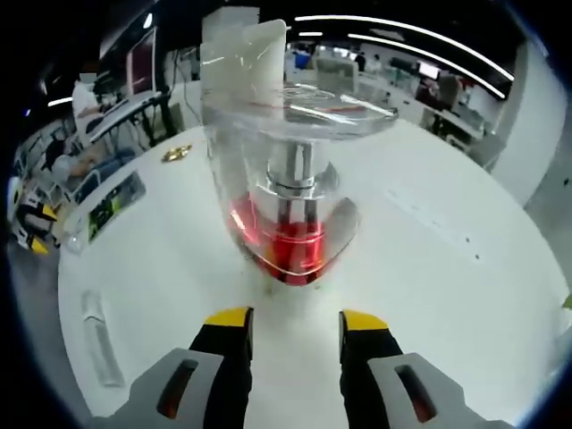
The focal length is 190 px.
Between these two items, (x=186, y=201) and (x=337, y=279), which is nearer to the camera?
(x=337, y=279)

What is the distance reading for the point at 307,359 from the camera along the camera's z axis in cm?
13.2

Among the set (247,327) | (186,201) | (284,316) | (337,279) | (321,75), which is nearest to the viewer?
(247,327)

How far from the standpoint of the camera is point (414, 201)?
0.27 m

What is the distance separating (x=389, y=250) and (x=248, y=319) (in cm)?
18.1

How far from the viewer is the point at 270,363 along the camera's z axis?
12.8 centimetres

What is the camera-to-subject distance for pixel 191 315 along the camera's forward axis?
14.7cm

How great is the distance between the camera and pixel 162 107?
19.53 inches

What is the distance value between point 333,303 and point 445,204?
291 millimetres

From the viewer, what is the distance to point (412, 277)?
0.18 m

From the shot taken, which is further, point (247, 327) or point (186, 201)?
point (186, 201)

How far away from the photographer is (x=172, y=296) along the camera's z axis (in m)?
0.16

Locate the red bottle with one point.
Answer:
(288,210)

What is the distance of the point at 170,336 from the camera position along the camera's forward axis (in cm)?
12.8

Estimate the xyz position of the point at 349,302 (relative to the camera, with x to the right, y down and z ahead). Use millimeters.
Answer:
(50, 76, 168)

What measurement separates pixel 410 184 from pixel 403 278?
0.20 m

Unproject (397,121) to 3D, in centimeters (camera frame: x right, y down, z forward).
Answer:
(37.7, -38.6, 57.1)

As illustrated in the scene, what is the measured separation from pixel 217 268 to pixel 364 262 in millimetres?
158
